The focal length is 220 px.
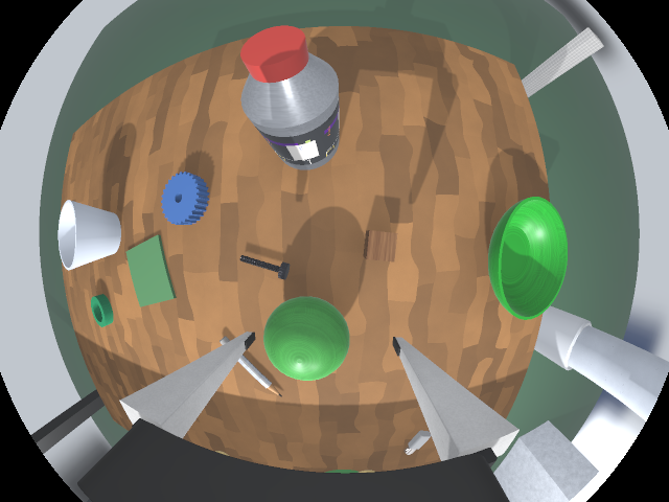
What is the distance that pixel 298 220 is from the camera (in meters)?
0.19

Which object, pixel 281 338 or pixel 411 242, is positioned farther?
pixel 411 242

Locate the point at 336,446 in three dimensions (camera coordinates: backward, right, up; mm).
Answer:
(-208, 2, -252)

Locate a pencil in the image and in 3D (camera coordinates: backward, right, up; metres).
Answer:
(253, 370), at (-0.192, -0.083, -0.122)

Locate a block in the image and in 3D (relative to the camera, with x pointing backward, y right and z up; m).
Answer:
(379, 246), at (-0.166, 0.035, 0.004)

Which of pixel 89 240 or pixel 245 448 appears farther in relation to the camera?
pixel 245 448

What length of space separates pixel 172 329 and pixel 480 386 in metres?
0.38

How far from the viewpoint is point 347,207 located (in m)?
0.19

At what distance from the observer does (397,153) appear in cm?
18.1

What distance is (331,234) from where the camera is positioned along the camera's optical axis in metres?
0.19

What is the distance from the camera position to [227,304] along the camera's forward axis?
0.642 feet

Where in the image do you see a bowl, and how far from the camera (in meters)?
(528, 257), 0.180 meters

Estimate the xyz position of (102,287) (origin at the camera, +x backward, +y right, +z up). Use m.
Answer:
(-0.202, -0.355, -0.055)

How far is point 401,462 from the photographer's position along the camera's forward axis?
21.1cm

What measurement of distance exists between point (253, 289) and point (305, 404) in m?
0.14

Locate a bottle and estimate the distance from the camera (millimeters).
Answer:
[291, 97], 88 millimeters

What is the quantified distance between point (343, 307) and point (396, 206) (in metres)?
0.10

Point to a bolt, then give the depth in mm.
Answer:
(269, 266), 182 mm

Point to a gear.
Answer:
(190, 199)

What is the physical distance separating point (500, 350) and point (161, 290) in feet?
1.31

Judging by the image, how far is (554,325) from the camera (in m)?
0.22

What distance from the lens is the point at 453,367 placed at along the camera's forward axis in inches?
7.71

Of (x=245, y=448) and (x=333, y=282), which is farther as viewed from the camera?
(x=245, y=448)
